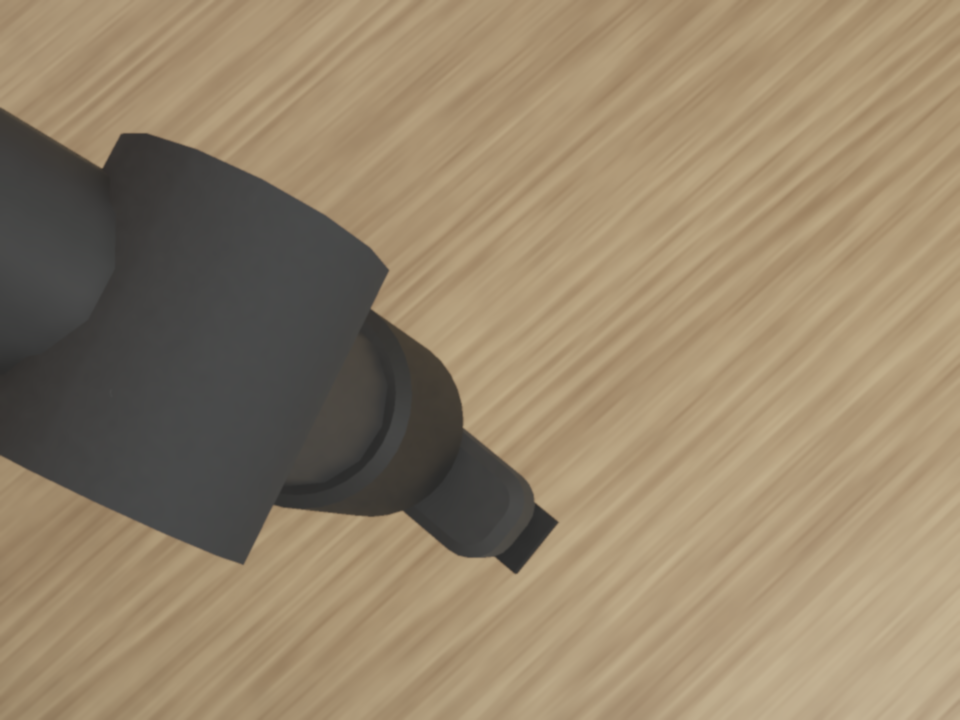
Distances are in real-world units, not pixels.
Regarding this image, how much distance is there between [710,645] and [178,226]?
0.430 metres

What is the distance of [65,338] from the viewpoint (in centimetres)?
22.6

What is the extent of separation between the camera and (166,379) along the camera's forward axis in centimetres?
22.2

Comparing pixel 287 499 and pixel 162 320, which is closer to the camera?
pixel 162 320

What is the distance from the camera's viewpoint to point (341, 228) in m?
0.235

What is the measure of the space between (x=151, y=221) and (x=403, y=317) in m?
0.401

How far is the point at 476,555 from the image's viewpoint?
379 millimetres

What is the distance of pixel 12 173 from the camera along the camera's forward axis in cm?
22.5

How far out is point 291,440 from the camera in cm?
24.1

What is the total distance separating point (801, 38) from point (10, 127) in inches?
19.22

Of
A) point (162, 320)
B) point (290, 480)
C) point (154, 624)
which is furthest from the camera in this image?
point (154, 624)

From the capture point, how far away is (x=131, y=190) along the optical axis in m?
0.231

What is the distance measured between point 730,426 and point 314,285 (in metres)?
0.412

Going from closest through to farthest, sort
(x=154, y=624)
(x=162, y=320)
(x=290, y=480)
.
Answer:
(x=162, y=320), (x=290, y=480), (x=154, y=624)

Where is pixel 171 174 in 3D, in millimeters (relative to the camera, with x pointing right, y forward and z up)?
(-50, 229, 30)

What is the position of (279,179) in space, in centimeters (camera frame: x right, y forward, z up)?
(-9.1, 63.9, 8.2)

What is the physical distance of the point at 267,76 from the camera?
0.647 m

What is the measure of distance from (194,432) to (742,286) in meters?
0.440

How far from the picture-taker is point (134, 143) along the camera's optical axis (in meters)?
0.236

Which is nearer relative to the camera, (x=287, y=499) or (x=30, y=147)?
(x=30, y=147)

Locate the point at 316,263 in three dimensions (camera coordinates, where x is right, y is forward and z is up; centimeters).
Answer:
(-2.7, 23.3, 1.6)
